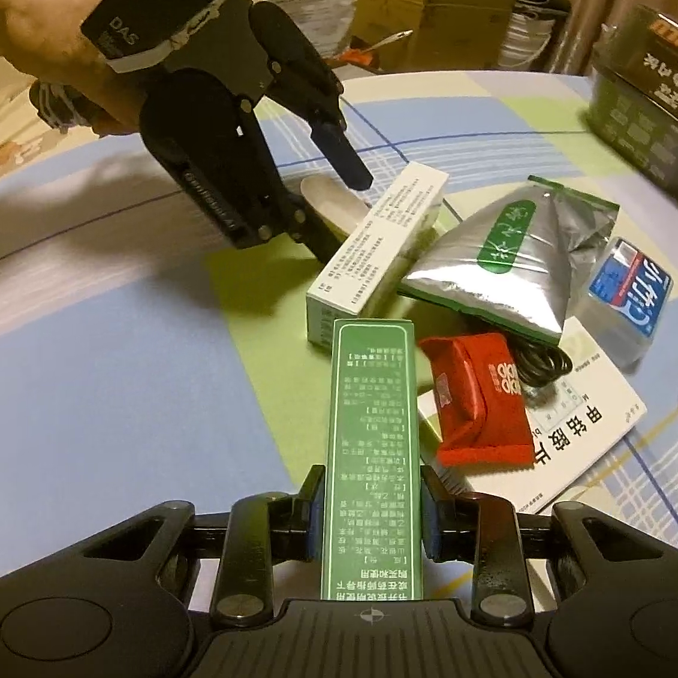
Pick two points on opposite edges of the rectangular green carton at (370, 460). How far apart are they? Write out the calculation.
Actual size ≈ 2.4 cm
Edge pixels: (326, 460), (419, 460)
Apparent size = 419 - 326 = 93 px
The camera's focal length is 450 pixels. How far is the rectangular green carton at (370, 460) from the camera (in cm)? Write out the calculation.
Depth = focal length · actual size / apparent size = 450 · 2.4 / 93 = 11.6 cm
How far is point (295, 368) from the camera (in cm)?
21.6
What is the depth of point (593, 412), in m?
0.202
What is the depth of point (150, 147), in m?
0.148
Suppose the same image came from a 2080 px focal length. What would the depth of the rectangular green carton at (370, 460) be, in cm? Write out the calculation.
Depth = focal length · actual size / apparent size = 2080 · 2.4 / 93 = 53.7 cm
